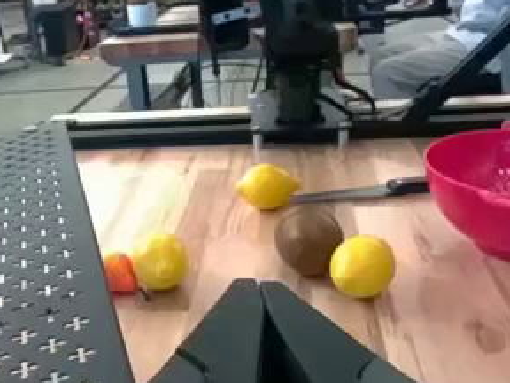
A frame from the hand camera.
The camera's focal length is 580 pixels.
(1) At a 6 cm opening, is the yellow fruit at pixel (363, 263) narrow enough for the gripper fingers?
Solution: Yes.
(2) Picture the camera frozen in place: which way must the yellow fruit at pixel (363, 263) move to reach the horizontal centre of the image?
Solution: Left.
(3) what's the camera-frame offset from the brown oval fruit at pixel (307, 233) to the yellow fruit at pixel (363, 263) (left/right, up/down, forward/back)?
Solution: 3.3 cm to the right, then 2.0 cm down, then 3.6 cm back.
